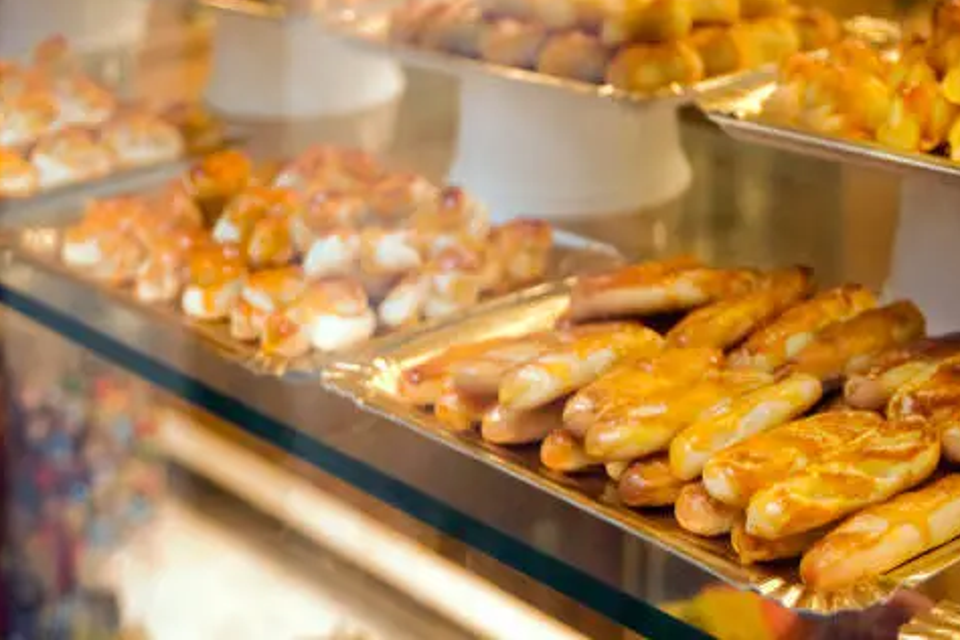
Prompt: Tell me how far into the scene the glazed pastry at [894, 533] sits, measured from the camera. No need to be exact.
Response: Looks like 1.1 meters.

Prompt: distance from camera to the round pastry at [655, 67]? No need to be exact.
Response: 1.4 meters.

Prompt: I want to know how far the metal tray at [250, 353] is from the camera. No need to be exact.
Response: Approximately 1.3 meters.

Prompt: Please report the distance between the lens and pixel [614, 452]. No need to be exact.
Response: Pixel [614, 452] sits about 1.1 meters away.

